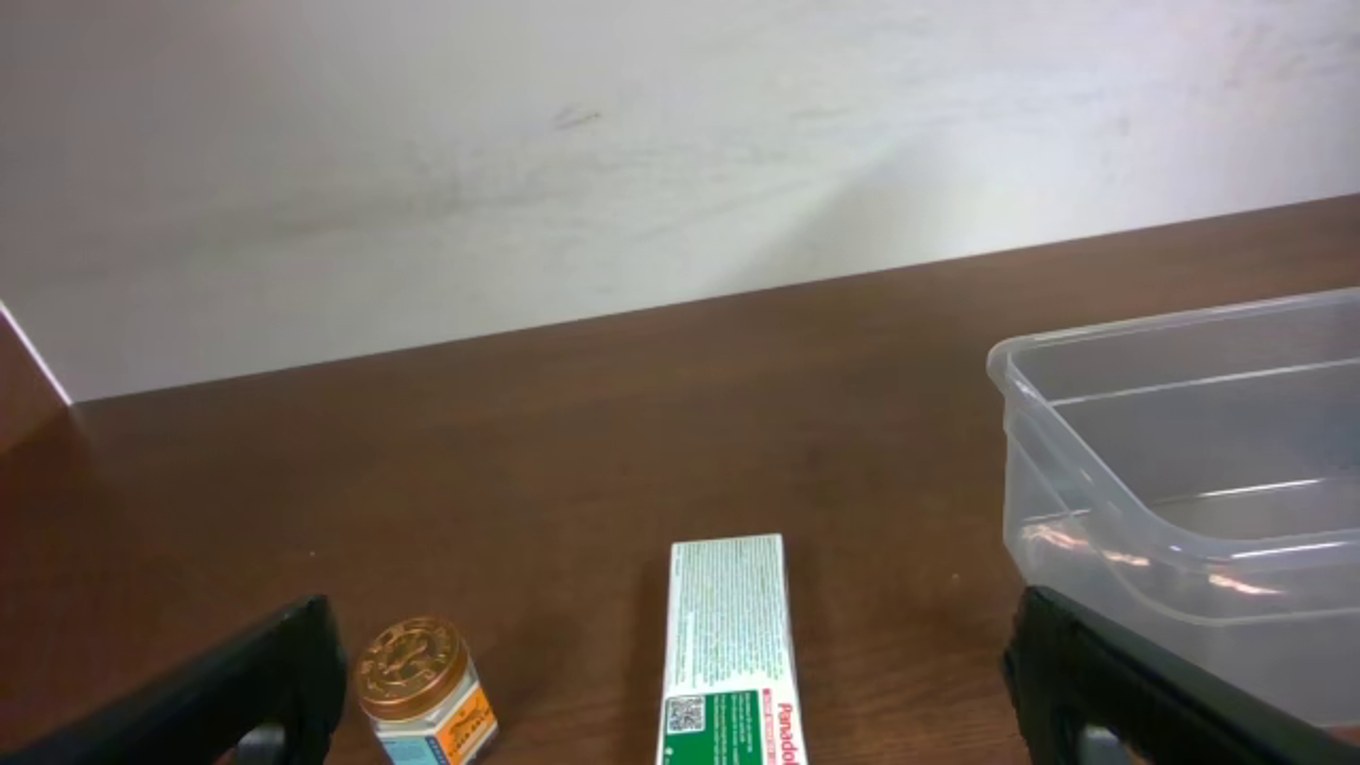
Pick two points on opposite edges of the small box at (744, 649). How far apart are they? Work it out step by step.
Real span ~ 4.7 cm
Edge pixels: (668, 649), (791, 649)
Apparent span = 791 - 668 = 123 px
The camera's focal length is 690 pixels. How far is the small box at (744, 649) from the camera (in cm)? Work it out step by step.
Depth = focal length * real span / apparent span = 690 * 4.7 / 123 = 26.4 cm
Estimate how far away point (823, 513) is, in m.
0.362
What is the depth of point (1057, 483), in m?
0.244
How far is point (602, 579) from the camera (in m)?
0.343
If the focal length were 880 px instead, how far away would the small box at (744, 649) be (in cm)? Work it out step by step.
Depth = focal length * real span / apparent span = 880 * 4.7 / 123 = 33.6 cm
